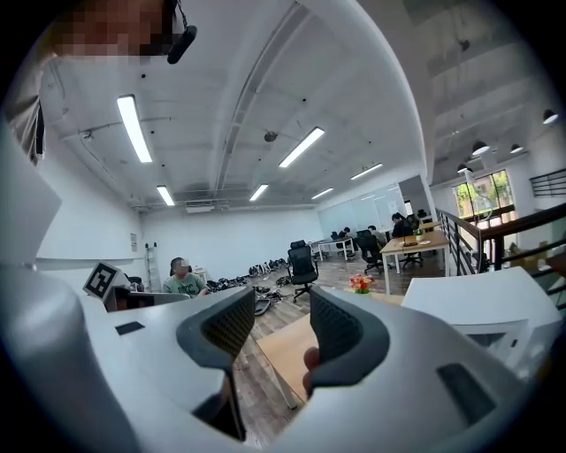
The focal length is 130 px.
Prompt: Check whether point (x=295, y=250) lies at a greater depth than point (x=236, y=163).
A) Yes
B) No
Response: B)

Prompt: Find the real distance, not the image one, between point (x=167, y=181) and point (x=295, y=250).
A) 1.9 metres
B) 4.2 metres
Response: B)

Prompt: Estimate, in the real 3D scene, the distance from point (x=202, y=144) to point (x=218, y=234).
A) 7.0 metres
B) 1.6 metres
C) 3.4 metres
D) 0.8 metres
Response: C)

